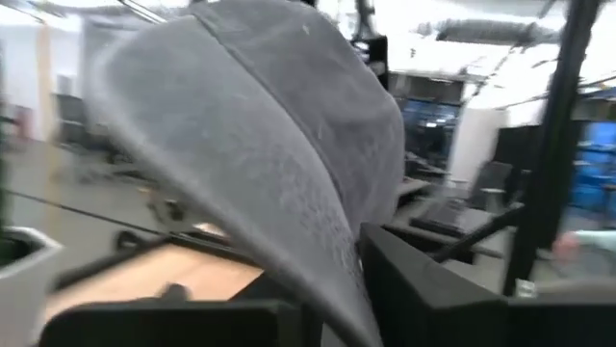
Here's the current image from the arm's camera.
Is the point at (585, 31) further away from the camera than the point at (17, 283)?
yep
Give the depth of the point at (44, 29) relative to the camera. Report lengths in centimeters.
393.2 centimeters
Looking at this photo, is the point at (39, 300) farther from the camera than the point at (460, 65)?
nope
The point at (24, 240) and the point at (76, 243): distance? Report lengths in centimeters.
280.2 centimeters
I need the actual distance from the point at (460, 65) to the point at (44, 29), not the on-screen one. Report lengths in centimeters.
539.3 centimeters
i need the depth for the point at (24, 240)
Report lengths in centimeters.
35.9 centimeters
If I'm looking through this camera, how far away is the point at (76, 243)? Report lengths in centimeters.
258.5 centimeters
